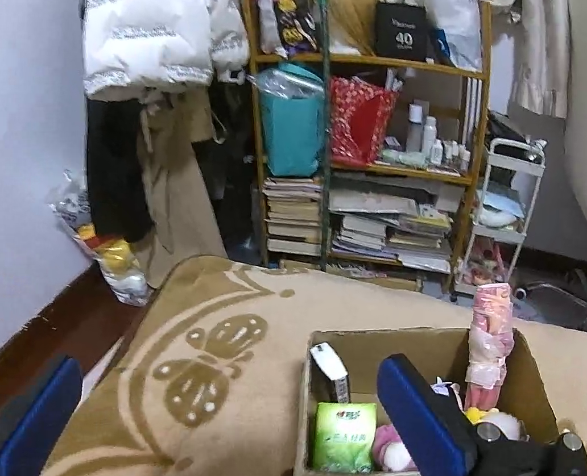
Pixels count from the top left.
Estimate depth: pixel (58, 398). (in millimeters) 73 mm
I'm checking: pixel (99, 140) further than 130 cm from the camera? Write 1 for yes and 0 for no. 0
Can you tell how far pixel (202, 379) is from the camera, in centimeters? 41 cm
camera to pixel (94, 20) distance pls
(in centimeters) 57 cm
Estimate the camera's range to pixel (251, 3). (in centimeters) 83 cm
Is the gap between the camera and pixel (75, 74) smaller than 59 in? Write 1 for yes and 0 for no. 1
